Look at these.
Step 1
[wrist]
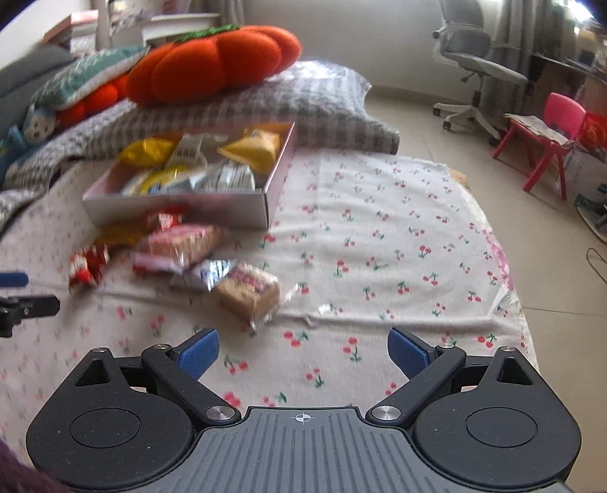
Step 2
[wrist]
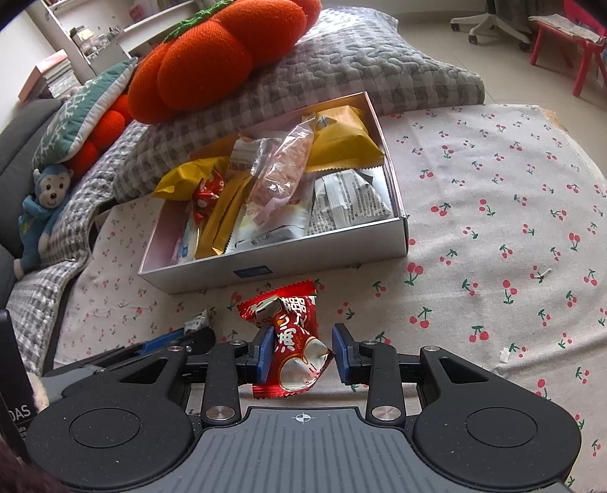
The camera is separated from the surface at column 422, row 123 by 28.2 cm.
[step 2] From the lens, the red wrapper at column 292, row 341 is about 12.5 cm away.
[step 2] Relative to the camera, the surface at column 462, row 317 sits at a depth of 17.2 cm.
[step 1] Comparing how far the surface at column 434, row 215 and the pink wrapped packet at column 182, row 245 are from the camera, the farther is the surface at column 434, row 215.
